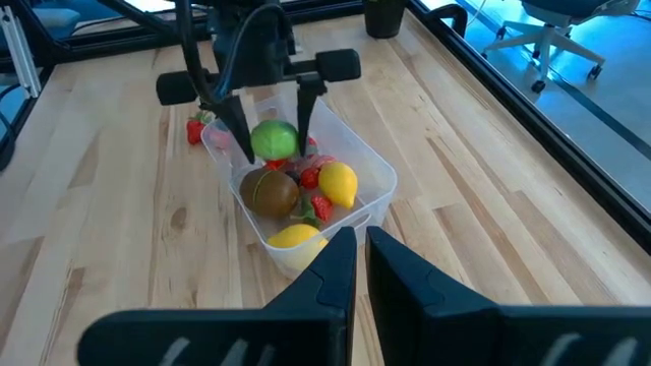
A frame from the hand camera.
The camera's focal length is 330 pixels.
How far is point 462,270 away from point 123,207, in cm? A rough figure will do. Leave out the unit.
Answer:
40
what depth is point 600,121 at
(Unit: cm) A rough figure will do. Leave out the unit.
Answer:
169
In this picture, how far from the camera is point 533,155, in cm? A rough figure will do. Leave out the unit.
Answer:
43
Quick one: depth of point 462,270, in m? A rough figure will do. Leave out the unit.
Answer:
0.34
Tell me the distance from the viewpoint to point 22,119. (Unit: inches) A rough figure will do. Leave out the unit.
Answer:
21
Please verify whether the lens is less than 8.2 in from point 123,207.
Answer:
no
